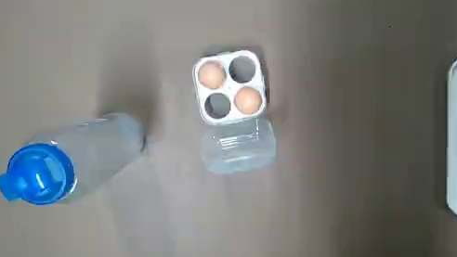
How wide does the egg box at (229, 83) measure, in meters? Use a full sentence.
Answer: The true width of the egg box at (229, 83) is 0.106 m.
What's the depth to the egg box at (229, 83), in meters? Use a full sentence.
Answer: Looking through the camera, the egg box at (229, 83) is about 0.550 m away.
